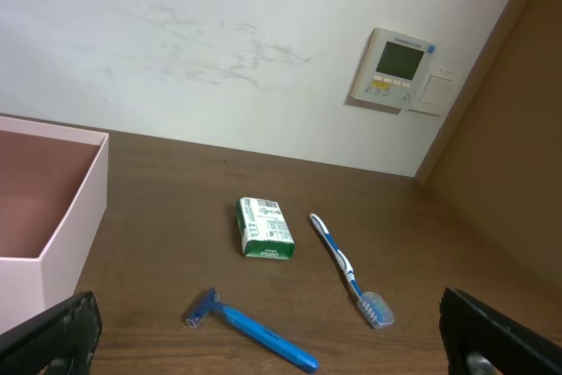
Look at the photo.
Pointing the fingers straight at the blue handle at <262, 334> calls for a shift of 0.0 centimetres to the right and 16.0 centimetres down.
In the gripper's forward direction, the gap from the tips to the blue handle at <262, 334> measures 13.4 centimetres.
